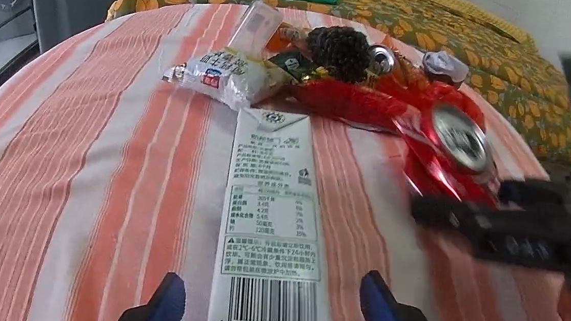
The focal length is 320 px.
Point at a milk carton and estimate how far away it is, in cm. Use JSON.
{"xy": [269, 228], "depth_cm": 11.5}
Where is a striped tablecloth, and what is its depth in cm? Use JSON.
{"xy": [69, 176], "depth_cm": 17.5}
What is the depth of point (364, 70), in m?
0.241
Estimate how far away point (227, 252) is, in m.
0.106
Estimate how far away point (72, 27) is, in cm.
123.5
